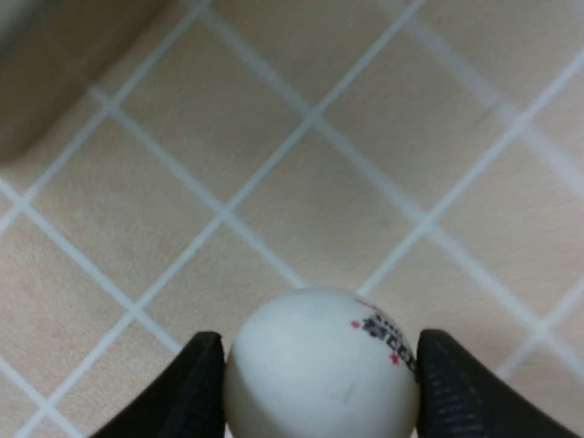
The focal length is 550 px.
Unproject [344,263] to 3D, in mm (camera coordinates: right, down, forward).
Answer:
(16, 14, 169)

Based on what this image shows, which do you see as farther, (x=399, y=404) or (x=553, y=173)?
(x=553, y=173)

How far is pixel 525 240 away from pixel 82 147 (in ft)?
0.454

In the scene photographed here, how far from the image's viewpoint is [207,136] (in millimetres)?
170

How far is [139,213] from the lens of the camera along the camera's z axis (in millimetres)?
171

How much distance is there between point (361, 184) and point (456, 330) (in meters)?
0.053

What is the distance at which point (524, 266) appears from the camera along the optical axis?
167mm

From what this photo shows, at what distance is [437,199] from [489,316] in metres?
0.039

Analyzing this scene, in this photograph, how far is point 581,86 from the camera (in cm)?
16.7

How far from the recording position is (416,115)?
0.168m

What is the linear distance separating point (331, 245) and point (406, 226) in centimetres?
2.4

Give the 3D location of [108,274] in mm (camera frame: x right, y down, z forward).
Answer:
(-56, 17, 171)

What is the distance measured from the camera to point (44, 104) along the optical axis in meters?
0.144

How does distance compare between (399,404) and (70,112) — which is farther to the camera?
(70,112)

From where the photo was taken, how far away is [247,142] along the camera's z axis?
170 millimetres

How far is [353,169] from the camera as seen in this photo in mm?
169

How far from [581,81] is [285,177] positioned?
94 millimetres

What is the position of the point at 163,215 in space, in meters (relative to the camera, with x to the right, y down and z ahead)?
(-0.039, -0.001, 0.170)

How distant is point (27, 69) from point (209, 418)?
0.255 ft

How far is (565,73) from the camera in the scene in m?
0.167

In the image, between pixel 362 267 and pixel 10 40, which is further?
pixel 362 267
